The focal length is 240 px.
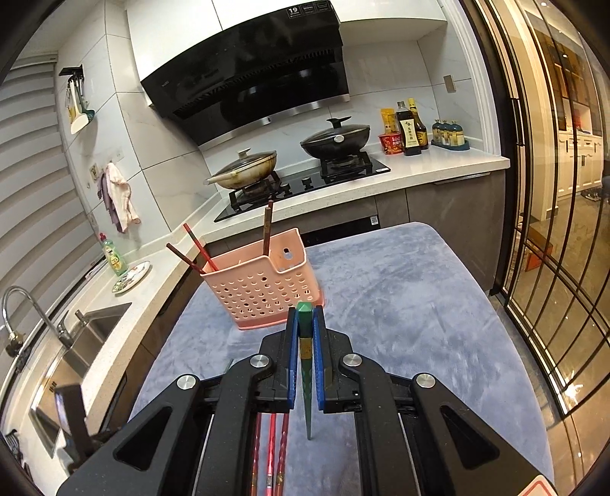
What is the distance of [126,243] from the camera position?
91.6 centimetres

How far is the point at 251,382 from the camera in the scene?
67 mm

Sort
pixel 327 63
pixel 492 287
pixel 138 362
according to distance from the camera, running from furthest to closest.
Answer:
pixel 492 287 → pixel 327 63 → pixel 138 362

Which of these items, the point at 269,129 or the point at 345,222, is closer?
the point at 345,222

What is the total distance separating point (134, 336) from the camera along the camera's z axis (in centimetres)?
45.0

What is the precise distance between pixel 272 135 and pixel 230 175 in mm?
492

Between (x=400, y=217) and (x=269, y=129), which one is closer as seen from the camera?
(x=400, y=217)

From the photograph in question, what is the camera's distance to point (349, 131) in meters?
0.839

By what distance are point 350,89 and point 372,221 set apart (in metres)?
0.817

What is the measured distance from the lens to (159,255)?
0.873 meters

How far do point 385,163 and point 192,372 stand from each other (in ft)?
3.383

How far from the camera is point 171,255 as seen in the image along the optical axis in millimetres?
809

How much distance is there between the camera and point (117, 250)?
3.060 ft

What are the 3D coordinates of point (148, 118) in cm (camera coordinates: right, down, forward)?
(-73.0, -63.7, 76.6)

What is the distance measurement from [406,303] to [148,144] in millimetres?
1111

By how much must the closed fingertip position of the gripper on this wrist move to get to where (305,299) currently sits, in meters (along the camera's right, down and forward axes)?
(-0.004, 0.041, 0.292)

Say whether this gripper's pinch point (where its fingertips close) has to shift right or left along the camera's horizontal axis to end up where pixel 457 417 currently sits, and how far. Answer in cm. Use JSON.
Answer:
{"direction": "right", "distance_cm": 4.4}

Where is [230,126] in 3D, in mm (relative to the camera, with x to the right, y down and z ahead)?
(-411, -704, 1099)

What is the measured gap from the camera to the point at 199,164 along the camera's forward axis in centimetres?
120.9

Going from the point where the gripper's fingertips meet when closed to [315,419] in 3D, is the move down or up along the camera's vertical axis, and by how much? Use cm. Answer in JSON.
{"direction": "down", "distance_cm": 17.6}

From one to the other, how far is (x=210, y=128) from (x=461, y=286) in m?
1.316

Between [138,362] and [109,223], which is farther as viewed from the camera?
[109,223]

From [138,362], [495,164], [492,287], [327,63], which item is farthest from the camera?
[492,287]

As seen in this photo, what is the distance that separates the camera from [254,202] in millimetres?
1005

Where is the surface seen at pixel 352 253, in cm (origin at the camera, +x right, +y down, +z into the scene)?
(10.8, -0.7, 55.1)

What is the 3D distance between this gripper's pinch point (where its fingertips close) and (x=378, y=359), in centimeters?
22.9

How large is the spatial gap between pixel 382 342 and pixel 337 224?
0.582 m
